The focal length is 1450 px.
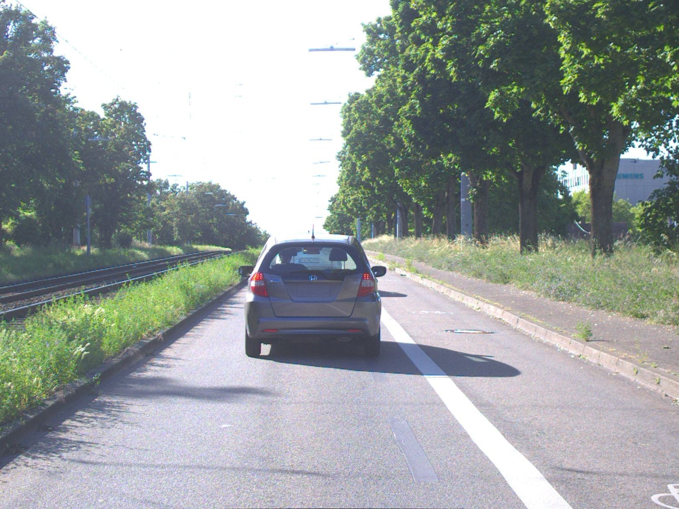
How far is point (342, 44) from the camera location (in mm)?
49291

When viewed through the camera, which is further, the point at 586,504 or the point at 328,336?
the point at 328,336

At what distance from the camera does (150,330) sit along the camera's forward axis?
18.4 metres

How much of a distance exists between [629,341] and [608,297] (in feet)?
23.9

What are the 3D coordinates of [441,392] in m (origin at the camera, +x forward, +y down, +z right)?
(13.84, 1.30, 0.97)

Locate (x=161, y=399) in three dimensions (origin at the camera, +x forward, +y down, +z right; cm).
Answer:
(1304, 129, -160)

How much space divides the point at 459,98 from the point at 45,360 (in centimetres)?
3229

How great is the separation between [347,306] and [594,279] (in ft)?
38.2

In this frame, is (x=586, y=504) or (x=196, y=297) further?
(x=196, y=297)

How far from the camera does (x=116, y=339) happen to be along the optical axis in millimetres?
15928

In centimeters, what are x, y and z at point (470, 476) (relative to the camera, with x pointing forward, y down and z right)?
(904, 137, 82)

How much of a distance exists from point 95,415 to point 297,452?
102 inches

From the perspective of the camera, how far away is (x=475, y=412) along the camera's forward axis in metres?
12.3

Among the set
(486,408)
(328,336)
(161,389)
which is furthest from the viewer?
(328,336)

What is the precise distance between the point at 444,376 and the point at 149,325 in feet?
15.3

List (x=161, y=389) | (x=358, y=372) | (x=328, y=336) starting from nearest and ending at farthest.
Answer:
(x=161, y=389) < (x=358, y=372) < (x=328, y=336)

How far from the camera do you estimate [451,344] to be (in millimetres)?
19865

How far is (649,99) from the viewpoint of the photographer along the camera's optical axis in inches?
988

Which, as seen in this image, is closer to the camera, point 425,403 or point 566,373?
point 425,403

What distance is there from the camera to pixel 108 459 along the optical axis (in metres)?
9.67

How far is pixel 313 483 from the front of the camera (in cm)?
869

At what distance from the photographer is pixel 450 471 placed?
30.4 feet

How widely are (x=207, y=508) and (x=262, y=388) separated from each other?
238 inches
